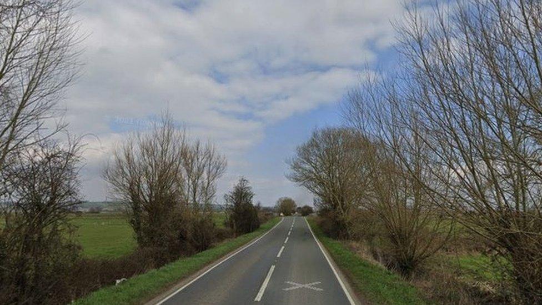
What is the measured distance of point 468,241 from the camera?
11.5 meters

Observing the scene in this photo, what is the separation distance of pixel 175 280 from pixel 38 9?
889 centimetres

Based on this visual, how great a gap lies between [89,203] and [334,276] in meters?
8.10

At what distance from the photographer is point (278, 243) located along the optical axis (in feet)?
102

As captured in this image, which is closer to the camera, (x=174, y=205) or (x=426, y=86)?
(x=426, y=86)

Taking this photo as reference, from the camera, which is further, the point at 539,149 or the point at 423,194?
the point at 423,194

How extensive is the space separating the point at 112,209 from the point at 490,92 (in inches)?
967

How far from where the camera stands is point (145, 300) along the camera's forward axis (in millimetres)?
10281

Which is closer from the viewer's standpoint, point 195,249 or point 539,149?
point 539,149

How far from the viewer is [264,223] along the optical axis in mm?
68375

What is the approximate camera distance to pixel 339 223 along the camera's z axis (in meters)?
38.0

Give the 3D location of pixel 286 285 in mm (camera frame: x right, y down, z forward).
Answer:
(465, 3896, 12344)

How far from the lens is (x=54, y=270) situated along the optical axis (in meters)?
10.8

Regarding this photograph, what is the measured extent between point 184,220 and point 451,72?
70.5 ft

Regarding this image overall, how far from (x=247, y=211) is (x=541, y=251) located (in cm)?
4105

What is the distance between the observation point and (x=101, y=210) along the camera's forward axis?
81.1 ft

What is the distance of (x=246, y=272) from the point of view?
49.7 feet

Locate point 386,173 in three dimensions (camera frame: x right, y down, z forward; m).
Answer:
(4.80, 0.86, 17.50)

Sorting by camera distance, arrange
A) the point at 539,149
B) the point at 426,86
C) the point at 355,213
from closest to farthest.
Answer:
the point at 539,149 → the point at 426,86 → the point at 355,213

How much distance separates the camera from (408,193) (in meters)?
16.6

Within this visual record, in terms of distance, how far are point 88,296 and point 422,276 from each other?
11.7 metres

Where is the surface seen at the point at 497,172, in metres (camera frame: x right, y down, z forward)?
(4.36, 0.38, 8.08)

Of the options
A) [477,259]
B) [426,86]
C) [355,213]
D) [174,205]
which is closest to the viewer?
[426,86]
